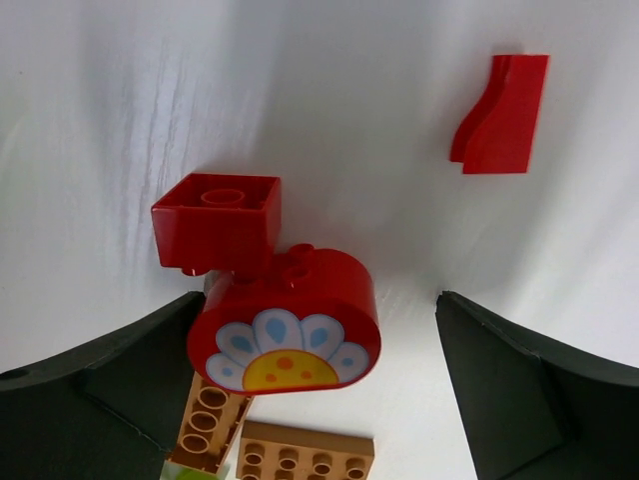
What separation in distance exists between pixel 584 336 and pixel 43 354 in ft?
0.748

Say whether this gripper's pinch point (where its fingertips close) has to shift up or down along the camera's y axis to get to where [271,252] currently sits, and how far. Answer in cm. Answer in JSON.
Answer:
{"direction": "up", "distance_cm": 1.9}

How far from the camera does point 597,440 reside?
64 millimetres

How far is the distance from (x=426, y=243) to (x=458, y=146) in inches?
1.45

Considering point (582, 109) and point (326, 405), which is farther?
point (326, 405)

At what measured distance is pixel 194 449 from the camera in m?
0.180

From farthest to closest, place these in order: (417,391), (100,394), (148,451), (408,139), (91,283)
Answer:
(417,391)
(91,283)
(408,139)
(148,451)
(100,394)

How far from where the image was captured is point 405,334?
15.9 centimetres

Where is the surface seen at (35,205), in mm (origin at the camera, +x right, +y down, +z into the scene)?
(-103, -14, 138)

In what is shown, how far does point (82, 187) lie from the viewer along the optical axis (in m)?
0.134

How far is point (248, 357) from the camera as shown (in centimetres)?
12.6

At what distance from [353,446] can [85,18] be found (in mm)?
194

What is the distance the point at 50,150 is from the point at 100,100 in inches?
1.02

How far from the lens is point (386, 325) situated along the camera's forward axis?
157 mm

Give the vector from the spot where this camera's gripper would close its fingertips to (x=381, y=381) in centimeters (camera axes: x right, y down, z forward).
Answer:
(2.7, 3.8, 2.2)

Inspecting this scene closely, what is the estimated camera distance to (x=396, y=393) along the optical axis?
17.4cm

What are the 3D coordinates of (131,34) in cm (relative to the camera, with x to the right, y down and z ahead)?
(-5.7, -6.1, 11.3)

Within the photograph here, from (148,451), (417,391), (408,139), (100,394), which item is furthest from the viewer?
(417,391)

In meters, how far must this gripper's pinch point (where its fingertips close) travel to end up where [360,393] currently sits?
0.054

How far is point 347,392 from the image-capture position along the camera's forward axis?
17.4cm

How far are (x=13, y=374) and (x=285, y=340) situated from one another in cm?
6.7

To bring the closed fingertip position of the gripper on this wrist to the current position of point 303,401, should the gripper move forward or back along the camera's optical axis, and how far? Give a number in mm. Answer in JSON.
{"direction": "forward", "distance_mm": 28}

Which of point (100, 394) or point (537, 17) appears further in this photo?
point (537, 17)

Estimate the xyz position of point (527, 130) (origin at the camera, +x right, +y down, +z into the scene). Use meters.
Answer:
(0.056, -0.032, 0.108)

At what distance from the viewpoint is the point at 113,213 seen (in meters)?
0.138

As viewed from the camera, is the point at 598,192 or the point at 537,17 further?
the point at 598,192

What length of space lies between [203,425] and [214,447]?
1.8 cm
